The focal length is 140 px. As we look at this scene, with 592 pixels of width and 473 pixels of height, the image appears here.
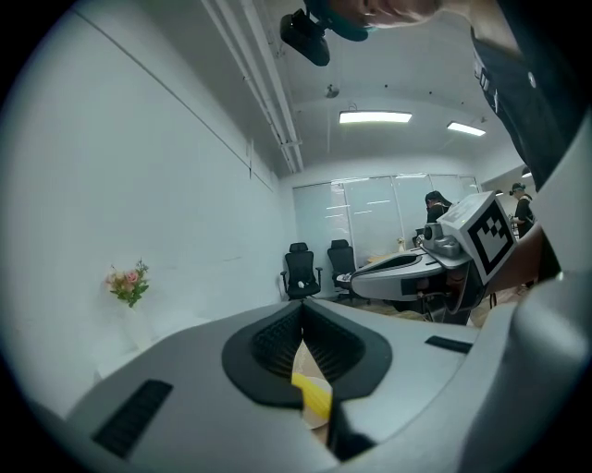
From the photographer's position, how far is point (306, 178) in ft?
9.172

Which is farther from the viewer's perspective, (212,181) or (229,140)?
(229,140)

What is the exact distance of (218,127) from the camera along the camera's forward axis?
1.095 meters

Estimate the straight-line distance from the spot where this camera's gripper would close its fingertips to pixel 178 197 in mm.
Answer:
997

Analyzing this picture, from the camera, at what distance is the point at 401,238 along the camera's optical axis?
2.345 m

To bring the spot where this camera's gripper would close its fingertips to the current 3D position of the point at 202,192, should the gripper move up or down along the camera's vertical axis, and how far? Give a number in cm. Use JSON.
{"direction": "up", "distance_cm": 37.4}

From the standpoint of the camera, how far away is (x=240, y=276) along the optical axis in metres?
1.188

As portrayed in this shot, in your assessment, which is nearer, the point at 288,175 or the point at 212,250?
the point at 212,250

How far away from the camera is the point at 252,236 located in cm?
154.2

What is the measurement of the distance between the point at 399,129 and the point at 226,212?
153.62 inches

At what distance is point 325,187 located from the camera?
108.30 inches

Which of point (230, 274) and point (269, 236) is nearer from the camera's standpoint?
point (230, 274)

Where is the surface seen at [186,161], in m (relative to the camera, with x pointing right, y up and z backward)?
(-0.797, 0.528, -0.756)

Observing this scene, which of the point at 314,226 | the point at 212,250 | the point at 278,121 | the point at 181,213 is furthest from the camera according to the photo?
the point at 314,226

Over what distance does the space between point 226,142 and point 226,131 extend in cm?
16.5

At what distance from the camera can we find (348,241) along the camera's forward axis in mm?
2597

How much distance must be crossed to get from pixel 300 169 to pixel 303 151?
1.684 ft

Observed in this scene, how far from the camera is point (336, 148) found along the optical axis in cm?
274.1

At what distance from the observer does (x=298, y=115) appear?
6.836 feet

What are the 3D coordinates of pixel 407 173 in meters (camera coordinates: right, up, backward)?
(2.401, 1.400, -2.503)

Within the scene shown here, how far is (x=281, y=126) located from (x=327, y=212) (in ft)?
5.599

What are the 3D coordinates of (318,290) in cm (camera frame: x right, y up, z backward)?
(29.0, -83.3, -202.8)

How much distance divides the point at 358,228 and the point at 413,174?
1.912 m

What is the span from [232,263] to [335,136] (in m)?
3.121

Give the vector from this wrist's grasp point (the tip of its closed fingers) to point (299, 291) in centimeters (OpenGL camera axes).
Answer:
(-1.3, -79.7, -193.1)

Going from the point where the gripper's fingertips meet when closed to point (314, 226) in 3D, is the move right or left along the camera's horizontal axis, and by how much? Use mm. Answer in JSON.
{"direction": "right", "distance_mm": 294}

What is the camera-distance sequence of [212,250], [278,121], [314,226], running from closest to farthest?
[212,250] < [278,121] < [314,226]
